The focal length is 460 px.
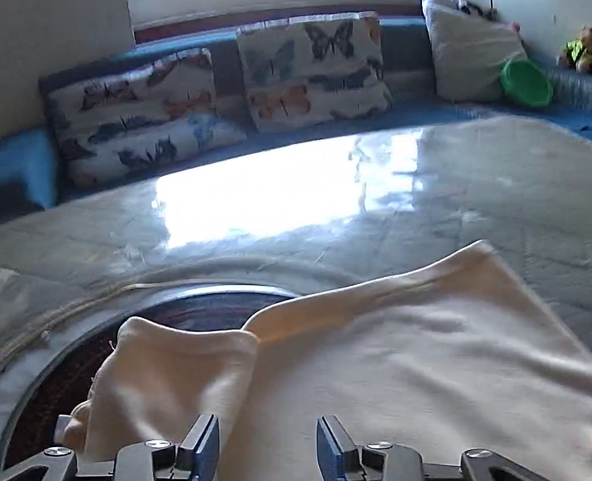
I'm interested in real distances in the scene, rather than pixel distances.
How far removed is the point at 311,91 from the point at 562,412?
5.538 feet

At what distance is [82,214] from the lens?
44.5cm

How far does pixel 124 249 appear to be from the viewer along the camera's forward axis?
0.38 metres

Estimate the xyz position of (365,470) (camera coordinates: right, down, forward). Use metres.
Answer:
(0.018, 0.055, 0.101)

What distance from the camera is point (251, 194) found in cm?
44.4

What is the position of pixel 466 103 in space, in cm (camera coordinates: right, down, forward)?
(77.1, -64.7, 192.8)

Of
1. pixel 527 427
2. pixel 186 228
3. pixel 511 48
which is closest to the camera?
pixel 527 427

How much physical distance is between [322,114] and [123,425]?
1678mm

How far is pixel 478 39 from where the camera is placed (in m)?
1.93

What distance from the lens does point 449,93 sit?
77.40 inches

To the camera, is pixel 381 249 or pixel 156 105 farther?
pixel 156 105

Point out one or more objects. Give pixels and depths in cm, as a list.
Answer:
- garment (419, 375): 23.1 cm
- green bowl (527, 82): 184.7 cm
- blue sofa (18, 178): 101.3 cm

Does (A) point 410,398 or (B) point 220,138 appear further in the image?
(B) point 220,138

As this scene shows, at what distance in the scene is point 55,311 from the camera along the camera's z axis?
0.31 meters

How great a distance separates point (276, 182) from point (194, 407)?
0.30 m

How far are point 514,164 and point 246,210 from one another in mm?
313

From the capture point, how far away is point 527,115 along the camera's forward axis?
5.700 ft

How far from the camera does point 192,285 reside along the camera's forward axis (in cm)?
32.3
